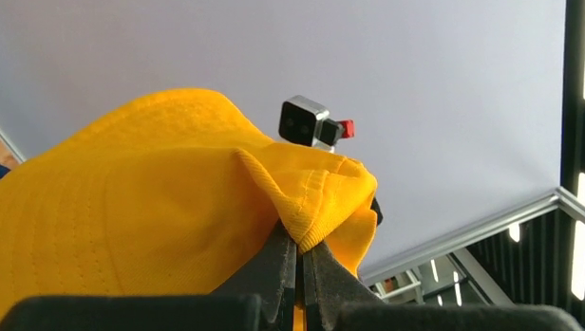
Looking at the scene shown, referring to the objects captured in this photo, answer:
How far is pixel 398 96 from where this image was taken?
2.467 feet

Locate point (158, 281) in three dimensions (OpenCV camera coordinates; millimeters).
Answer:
(-44, 38, 135)

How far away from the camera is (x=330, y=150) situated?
0.41 metres

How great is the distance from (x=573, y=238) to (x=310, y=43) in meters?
3.10

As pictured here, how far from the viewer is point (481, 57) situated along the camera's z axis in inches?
29.28

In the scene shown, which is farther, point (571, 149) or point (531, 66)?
point (571, 149)

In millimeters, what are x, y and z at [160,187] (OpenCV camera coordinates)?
(-48, 8, 151)

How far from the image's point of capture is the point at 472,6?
69.6cm

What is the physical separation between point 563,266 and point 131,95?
3.55 metres

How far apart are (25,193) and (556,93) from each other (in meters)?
0.92

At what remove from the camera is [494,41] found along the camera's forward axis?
73.4 centimetres

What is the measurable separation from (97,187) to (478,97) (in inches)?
30.52

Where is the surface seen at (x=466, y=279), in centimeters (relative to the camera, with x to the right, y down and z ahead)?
(191.6, 125.3, 440.9)

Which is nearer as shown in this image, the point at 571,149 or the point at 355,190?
the point at 355,190

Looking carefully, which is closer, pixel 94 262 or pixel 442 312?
pixel 442 312

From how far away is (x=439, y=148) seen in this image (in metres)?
0.83

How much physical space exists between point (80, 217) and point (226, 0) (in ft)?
1.79

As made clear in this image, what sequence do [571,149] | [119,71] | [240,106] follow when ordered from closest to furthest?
[119,71] < [240,106] < [571,149]

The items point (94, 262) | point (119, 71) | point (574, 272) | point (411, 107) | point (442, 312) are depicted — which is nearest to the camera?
point (442, 312)

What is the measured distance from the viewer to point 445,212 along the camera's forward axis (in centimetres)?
91.4

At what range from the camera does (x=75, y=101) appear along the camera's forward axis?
64.8cm

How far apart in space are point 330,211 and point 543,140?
908 mm

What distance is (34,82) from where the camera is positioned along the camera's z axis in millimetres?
623
